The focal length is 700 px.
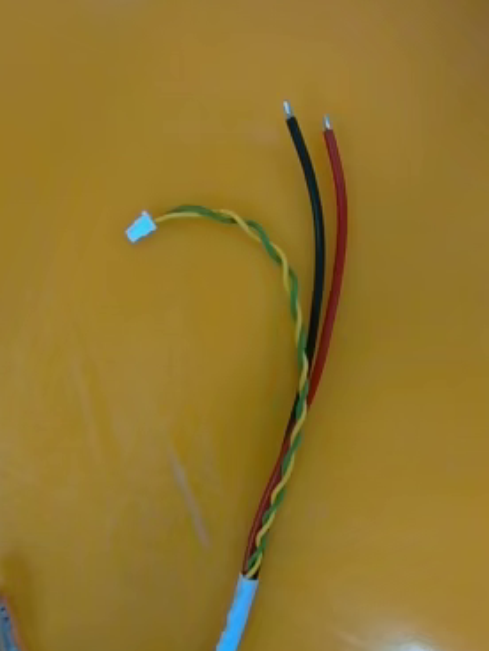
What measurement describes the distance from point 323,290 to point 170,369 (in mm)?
36

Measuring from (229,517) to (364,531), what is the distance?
0.103 feet

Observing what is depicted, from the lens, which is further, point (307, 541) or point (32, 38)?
point (307, 541)

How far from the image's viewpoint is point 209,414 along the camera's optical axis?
6.05 inches

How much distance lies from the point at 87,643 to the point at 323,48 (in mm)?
144

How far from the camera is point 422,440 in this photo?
0.157 metres

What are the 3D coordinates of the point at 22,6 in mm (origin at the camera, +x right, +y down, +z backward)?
(-42, -60, -135)

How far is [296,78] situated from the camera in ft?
0.460

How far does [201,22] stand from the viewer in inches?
5.41

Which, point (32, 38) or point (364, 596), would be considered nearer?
point (32, 38)

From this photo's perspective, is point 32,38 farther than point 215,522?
No

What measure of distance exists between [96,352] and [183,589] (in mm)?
62

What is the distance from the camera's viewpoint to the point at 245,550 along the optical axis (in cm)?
16.1

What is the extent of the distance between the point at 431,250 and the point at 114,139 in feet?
0.222

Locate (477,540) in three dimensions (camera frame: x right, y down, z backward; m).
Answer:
(0.054, 0.050, -0.163)

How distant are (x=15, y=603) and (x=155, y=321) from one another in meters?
0.080

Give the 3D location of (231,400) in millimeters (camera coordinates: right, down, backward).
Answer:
(-3, 17, -153)

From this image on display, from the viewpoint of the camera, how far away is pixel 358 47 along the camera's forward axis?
0.459 feet

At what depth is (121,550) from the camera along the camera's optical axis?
160 millimetres

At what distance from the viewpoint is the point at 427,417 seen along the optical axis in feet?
0.513

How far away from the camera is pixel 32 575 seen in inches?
6.33
